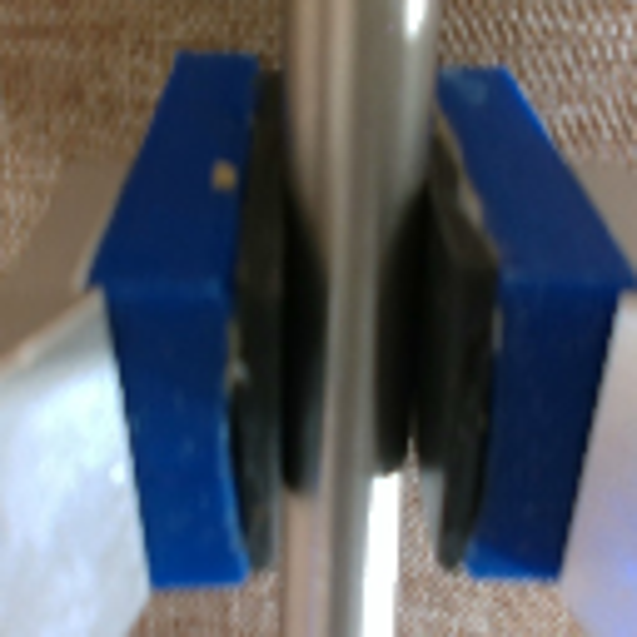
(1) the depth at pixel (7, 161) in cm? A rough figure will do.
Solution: 23 cm
